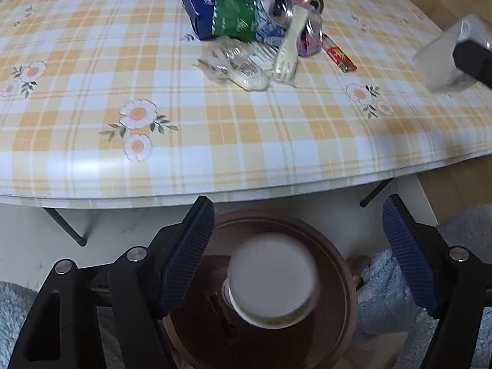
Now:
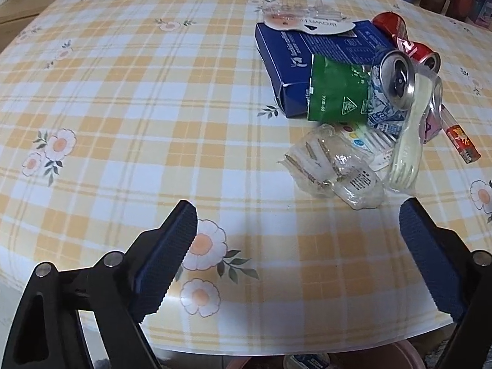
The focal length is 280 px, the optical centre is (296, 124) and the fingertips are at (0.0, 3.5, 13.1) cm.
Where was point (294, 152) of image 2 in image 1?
[204, 56]
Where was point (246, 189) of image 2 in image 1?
[170, 81]
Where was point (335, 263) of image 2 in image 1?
[233, 122]
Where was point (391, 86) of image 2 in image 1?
[271, 9]
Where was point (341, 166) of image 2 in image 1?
[233, 58]
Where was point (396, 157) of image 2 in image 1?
[277, 58]
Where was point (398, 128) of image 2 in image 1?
[280, 42]
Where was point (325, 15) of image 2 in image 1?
out of view
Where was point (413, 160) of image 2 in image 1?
[290, 59]
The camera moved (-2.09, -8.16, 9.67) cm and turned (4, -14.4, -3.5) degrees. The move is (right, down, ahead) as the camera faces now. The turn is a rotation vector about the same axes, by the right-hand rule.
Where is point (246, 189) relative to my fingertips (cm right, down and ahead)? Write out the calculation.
In image 1: (170, 81)
Lens distortion: too large to triangulate
Depth by eye ≈ 20.6 cm
Right of the camera ≈ -3.8 cm
Down from the camera ≈ 5.0 cm
From the fingertips = (right, down, depth) − fingertips = (-3.8, 5.0, 20.6) − (0.0, 3.5, 13.1) = (-3.8, 1.5, 7.5) cm
Would closing now pinch that exact spot? no
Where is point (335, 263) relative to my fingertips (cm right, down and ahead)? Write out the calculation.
In image 1: (233, 122)
Lens distortion: too large to triangulate
Depth by eye ≈ 17.7 cm
Right of the camera ≈ 2.7 cm
Down from the camera ≈ 9.7 cm
From the fingertips = (right, down, depth) − fingertips = (2.7, 9.7, 17.7) − (0.0, 3.5, 13.1) = (2.7, 6.2, 4.6) cm
Would closing now pinch that exact spot? no
